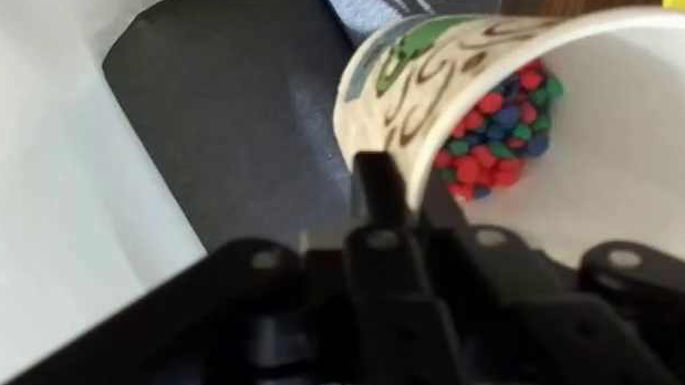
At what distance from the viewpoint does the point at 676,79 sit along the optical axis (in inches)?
7.59

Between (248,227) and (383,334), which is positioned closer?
(383,334)

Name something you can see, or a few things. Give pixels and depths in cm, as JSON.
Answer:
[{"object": "cup", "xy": [403, 80], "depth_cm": 19.3}]

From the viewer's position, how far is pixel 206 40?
1465 mm

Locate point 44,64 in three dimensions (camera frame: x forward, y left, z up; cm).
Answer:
(164.6, 63.0, 26.9)

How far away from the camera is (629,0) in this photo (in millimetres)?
393

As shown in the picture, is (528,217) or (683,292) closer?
(683,292)

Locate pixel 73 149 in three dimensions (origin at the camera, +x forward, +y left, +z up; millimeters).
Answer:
(1664, 569, 88)

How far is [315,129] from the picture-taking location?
1499 millimetres

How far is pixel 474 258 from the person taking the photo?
128mm

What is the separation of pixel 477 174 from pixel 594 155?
3.3 centimetres

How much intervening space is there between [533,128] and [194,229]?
145.4 cm

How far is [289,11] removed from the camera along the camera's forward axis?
59.71 inches

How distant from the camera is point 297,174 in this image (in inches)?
59.06

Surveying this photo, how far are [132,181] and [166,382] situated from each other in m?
1.683

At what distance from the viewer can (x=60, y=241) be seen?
164.3 cm
